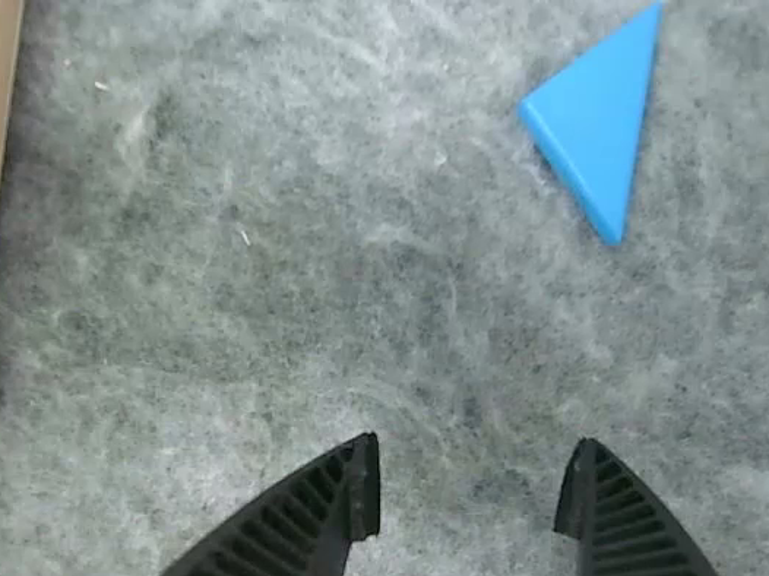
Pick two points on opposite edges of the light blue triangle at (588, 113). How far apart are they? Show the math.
Real size: about 2.5 cm
Opposite edges: (520, 102), (642, 123)
Size in pixels = sqrt((642 - 520)^2 + (123 - 102)^2) = 124 px
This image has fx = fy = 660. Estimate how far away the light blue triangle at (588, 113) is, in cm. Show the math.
Depth = focal length * real size / size in pixels = 660 * 2.5 / 124 = 13.3 cm
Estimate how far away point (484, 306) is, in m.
0.139
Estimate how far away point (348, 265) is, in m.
0.138
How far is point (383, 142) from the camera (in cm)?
13.5
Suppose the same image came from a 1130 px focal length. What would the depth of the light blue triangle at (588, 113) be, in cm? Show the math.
Depth = focal length * real size / size in pixels = 1130 * 2.5 / 124 = 22.8 cm
